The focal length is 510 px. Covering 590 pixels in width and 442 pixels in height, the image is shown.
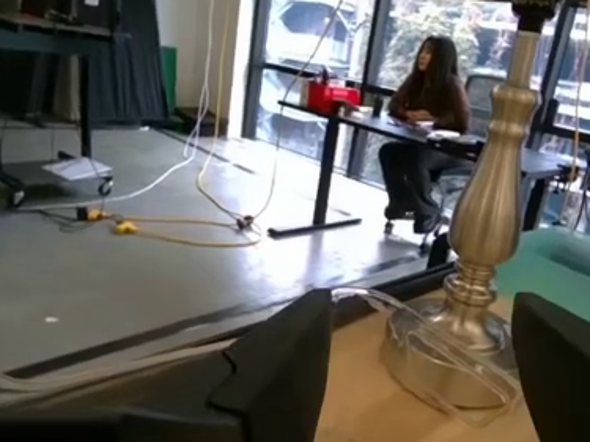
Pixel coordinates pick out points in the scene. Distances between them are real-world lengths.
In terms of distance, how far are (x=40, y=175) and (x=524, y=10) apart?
3298 millimetres

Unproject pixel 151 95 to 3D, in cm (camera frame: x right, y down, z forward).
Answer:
(-132.4, -118.5, 504.5)

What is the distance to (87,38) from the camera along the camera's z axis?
118.91 inches

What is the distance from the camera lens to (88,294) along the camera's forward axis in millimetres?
2221

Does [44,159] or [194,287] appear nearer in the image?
[194,287]

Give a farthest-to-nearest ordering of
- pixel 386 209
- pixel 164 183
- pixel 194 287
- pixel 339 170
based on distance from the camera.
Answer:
pixel 339 170, pixel 164 183, pixel 386 209, pixel 194 287

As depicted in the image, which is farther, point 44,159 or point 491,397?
point 44,159

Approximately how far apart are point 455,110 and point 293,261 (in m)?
1.20

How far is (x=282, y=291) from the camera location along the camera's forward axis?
7.931 feet

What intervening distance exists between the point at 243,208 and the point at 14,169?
1.33 meters

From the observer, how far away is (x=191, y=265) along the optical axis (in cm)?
259.4

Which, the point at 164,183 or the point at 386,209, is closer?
the point at 386,209

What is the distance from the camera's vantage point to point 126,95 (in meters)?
4.81

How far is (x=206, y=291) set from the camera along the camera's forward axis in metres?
2.35

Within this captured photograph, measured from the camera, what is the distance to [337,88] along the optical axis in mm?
2729

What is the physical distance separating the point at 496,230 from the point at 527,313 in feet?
1.05

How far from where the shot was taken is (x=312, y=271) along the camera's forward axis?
268.4 cm

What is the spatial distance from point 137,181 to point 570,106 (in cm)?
301.1

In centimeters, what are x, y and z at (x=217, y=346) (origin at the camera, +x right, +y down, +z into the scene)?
(-5.9, 10.0, 41.5)

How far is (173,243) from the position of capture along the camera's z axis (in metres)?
2.82

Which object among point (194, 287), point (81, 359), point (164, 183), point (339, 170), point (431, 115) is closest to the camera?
point (81, 359)

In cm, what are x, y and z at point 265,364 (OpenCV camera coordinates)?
(-0.4, 2.0, 7.2)

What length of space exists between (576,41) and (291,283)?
2.47m
